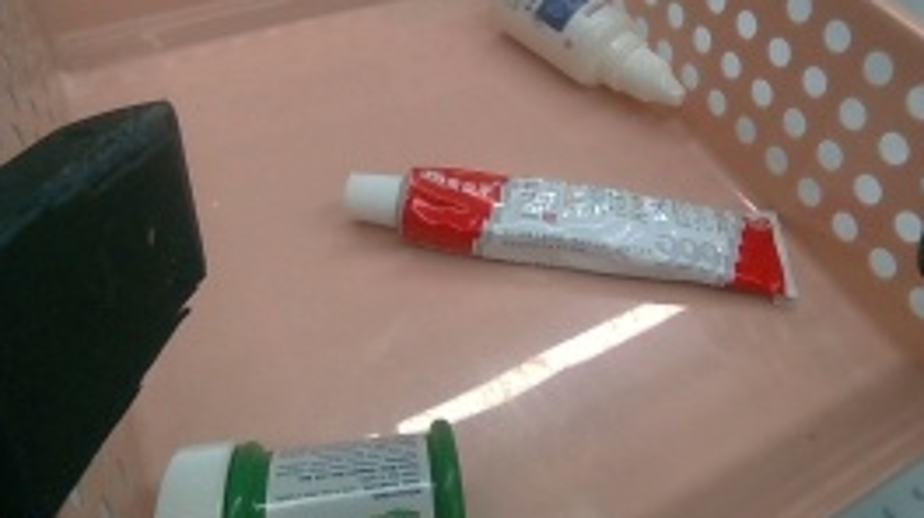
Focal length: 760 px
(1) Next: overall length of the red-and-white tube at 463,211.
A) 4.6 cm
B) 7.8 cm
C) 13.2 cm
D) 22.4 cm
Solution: C) 13.2 cm
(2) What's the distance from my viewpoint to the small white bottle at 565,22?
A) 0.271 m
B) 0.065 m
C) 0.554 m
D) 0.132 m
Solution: A) 0.271 m
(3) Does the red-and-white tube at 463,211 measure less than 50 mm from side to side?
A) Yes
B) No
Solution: A) Yes
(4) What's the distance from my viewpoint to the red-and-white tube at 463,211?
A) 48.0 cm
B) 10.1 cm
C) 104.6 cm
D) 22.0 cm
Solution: D) 22.0 cm
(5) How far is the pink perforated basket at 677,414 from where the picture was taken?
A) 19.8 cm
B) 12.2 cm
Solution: A) 19.8 cm
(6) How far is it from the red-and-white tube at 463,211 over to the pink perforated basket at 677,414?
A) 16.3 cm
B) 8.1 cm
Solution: B) 8.1 cm
